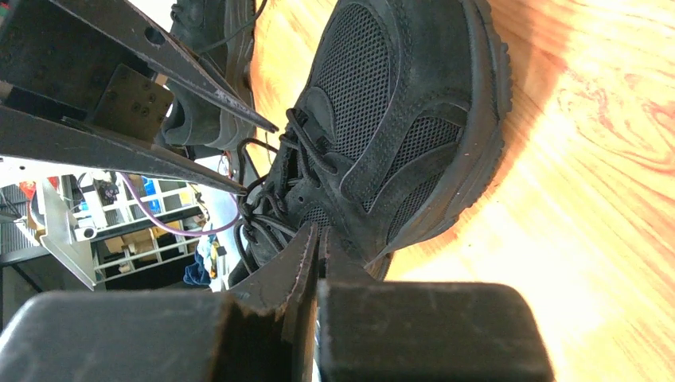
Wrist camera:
the surface at <310, 252> camera depth	0.107 meters
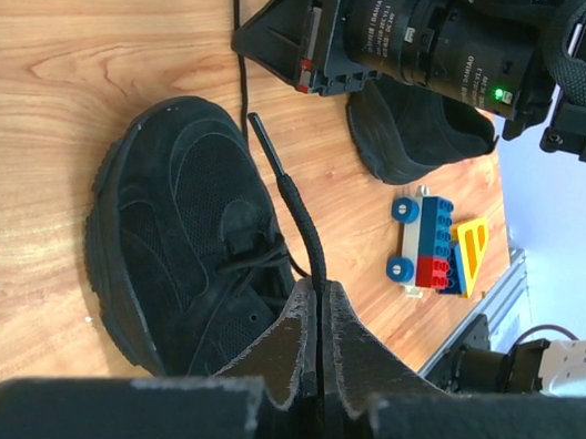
the surface at <204, 304> camera depth	0.259 meters
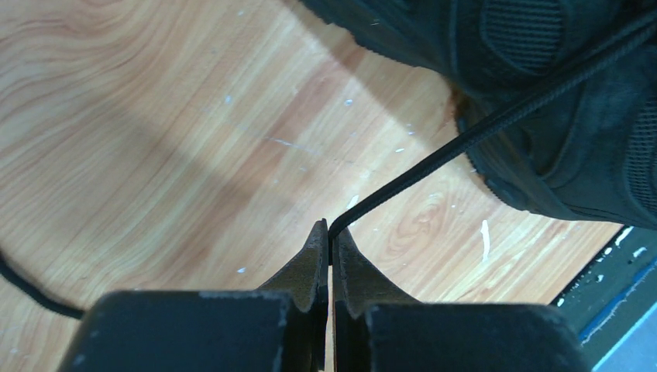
the surface at <614, 326> camera depth	0.322 meters
